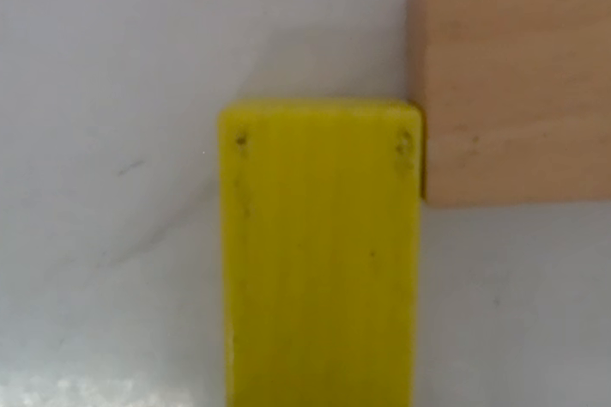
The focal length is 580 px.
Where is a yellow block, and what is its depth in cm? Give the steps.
Position in the image: (317, 165)
Edges: (228, 387), (410, 384)
Span in pixels = √((410 − 228)² + (387 − 384)²) = 182 px
Physical span ≈ 2.6 cm
Depth = focal length × physical span ÷ span in pixels = 580 × 2.6 ÷ 182 = 8.3 cm
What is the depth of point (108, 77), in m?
0.089
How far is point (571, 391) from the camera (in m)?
0.101
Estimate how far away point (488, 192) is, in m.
0.081
